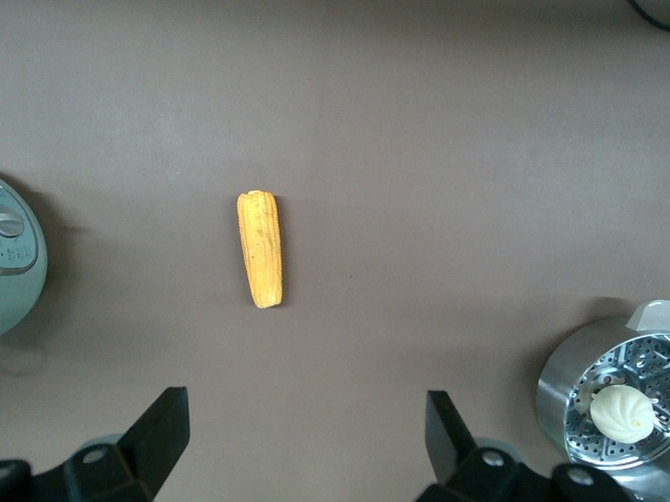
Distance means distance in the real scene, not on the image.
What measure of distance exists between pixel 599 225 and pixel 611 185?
0.057 metres

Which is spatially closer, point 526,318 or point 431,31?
point 431,31

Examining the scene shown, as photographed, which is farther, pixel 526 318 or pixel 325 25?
pixel 526 318

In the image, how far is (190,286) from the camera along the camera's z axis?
57.9 centimetres

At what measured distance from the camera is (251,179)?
1.839 feet

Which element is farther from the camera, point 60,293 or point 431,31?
point 60,293

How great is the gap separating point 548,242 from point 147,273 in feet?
1.878

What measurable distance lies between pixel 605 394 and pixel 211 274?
1.923 feet

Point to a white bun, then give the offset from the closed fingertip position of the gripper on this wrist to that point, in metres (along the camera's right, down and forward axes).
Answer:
(622, 410), offset (0.401, 0.157, 0.386)

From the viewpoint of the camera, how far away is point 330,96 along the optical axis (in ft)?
1.796

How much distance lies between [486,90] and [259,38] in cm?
31.4

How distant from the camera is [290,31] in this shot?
538 millimetres

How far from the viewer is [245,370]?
59.4 centimetres

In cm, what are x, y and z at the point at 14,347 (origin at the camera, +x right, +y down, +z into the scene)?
(-47.6, 14.0, 59.1)

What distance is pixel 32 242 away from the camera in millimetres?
514

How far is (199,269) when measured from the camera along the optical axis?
1.889 ft

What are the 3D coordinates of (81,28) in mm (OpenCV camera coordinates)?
(-344, -301, 538)

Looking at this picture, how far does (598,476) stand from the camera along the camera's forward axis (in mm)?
94
